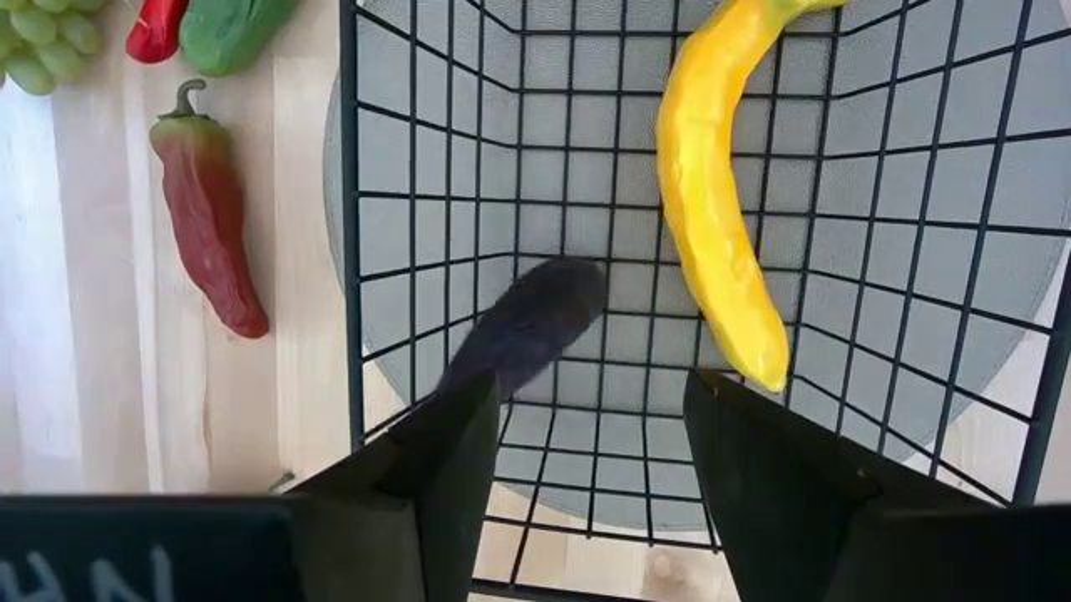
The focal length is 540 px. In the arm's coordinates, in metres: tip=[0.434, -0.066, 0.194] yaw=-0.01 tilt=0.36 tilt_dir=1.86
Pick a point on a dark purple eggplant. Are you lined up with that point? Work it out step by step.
Dark purple eggplant: at (574, 291)
Where the gripper would land: (600, 337)
Error right in the picture ≈ -0.010 m
Error up in the picture ≈ 0.024 m
Picture right, in the arm's axes = (cos(yaw), sin(yaw)) = (cos(-0.01), sin(-0.01)) = (1.000, -0.010)
Picture up, in the arm's axes = (-sin(yaw), cos(yaw)) = (0.010, 1.000)
Move = error right × picture right + error up × picture up = -0.010 × (1.000, -0.010) + 0.024 × (0.010, 1.000) = (-0.010, 0.024) m
Goal = tip + move = (0.434, -0.066) + (-0.010, 0.024) = (0.424, -0.042) m
Distance to move = √((-0.010)² + 0.024²) = 0.026 m
Lined up (within 0.02 m)? 0.026 ≥ 0.02, so no
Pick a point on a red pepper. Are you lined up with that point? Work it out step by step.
Red pepper: at (188, 136)
Where the gripper would land: (600, 337)
Error right in the picture ≈ -0.207 m
Error up in the picture ≈ 0.106 m
Picture right, in the arm's axes = (cos(yaw), sin(yaw)) = (cos(-0.01), sin(-0.01)) = (1.000, -0.010)
Picture up, in the arm's axes = (-sin(yaw), cos(yaw)) = (0.010, 1.000)
Move = error right × picture right + error up × picture up = -0.207 × (1.000, -0.010) + 0.106 × (0.010, 1.000) = (-0.206, 0.108) m
Goal = tip + move = (0.434, -0.066) + (-0.206, 0.108) = (0.228, 0.042) m
Distance to move = √((-0.206)² + 0.108²) = 0.233 m
Lined up (within 0.02 m)? 0.233 ≥ 0.02, so no
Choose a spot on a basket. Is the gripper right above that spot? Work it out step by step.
Basket: at (901, 149)
Where the gripper would land: (600, 337)
Error right in the picture ≈ 0.141 m
Error up in the picture ≈ 0.089 m
Picture right, in the arm's axes = (cos(yaw), sin(yaw)) = (cos(-0.01), sin(-0.01)) = (1.000, -0.010)
Picture up, in the arm's axes = (-sin(yaw), cos(yaw)) = (0.010, 1.000)
Move = error right × picture right + error up × picture up = 0.141 × (1.000, -0.010) + 0.089 × (0.010, 1.000) = (0.142, 0.088) m
Goal = tip + move = (0.434, -0.066) + (0.142, 0.088) = (0.576, 0.022) m
Distance to move = √(0.142² + 0.088²) = 0.167 m
Lined up (within 0.02 m)? 0.167 ≥ 0.02, so no
